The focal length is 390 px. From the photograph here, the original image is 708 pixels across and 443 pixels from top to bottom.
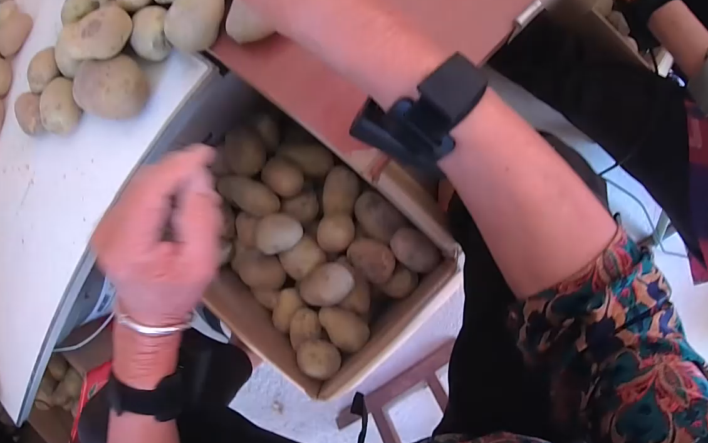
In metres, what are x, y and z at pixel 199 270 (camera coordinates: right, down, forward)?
(-0.094, 0.028, 0.219)

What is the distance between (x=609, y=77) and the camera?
0.444m

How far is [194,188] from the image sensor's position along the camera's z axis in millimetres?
214

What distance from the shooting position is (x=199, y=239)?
0.219m

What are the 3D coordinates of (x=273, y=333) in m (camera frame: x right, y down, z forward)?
(-0.118, 0.162, 0.537)

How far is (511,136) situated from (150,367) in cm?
26.6

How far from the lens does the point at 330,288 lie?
49.5 cm

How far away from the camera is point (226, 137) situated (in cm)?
53.3

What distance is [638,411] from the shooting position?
0.135m

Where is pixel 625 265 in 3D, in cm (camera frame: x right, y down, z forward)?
(15.0, 1.8, 17.3)

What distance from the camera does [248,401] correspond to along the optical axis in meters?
0.725

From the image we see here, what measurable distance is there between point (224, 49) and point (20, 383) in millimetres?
504

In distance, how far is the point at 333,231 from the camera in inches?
21.30

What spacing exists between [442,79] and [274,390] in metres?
0.732

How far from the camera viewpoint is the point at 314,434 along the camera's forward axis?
721 mm

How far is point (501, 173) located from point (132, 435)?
0.962ft
